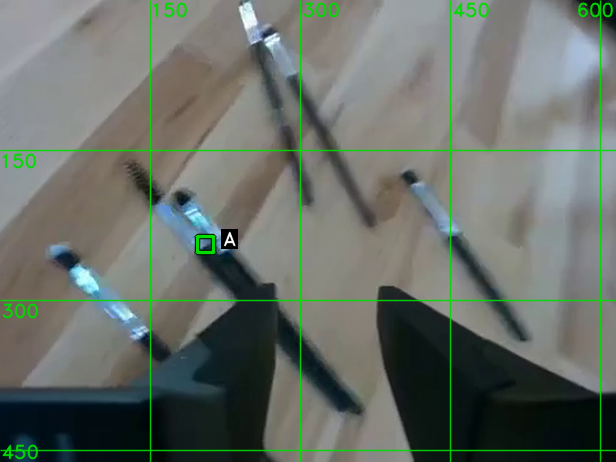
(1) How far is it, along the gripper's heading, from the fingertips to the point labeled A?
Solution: Something like 0.091 metres.
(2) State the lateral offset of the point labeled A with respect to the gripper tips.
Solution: Should be 0.054 metres left.
